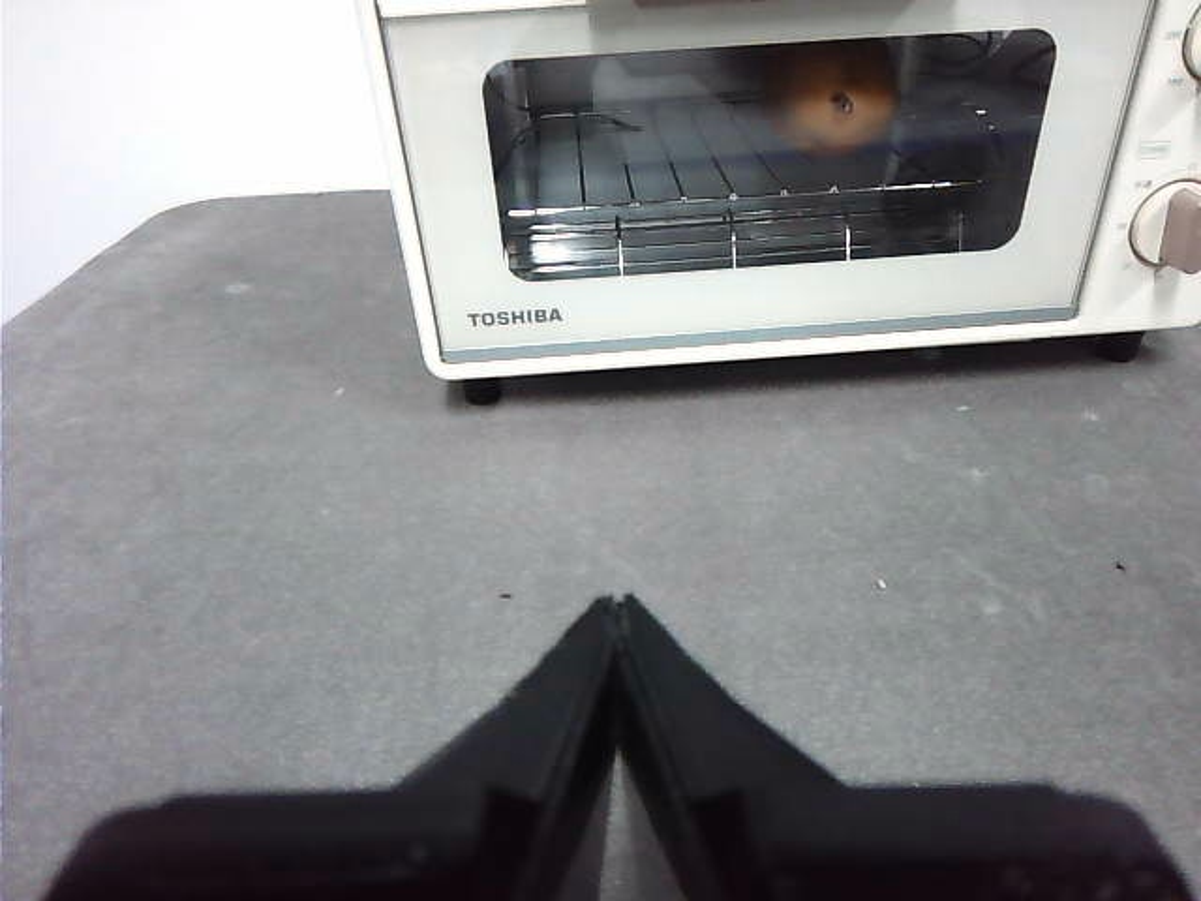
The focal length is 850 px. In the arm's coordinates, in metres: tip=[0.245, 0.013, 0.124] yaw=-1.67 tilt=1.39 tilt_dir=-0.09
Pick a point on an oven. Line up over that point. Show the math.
Oven: pixel (751, 320)
Where the gripper would land: below the image
Offset right in the image: about 0.058 m
Offset up in the image: about 0.271 m
Image right, in the arm's axes = (cos(yaw), sin(yaw)) = (cos(-1.67), sin(-1.67)) = (-0.099, -0.995)
Image up, in the arm's axes = (-sin(yaw), cos(yaw)) = (0.995, -0.099)
Move = offset right * image right + offset up * image up = 0.058 * (-0.099, -0.995) + 0.271 * (0.995, -0.099) = (0.264, -0.085) m
New position = tip + move = (0.245, 0.013) + (0.264, -0.085) = (0.509, -0.072) m
Distance to move = sqrt(0.264^2 + (-0.085)^2) = 0.277 m
Already lined up (within 0.02 m)? 0.277 >= 0.02, so no
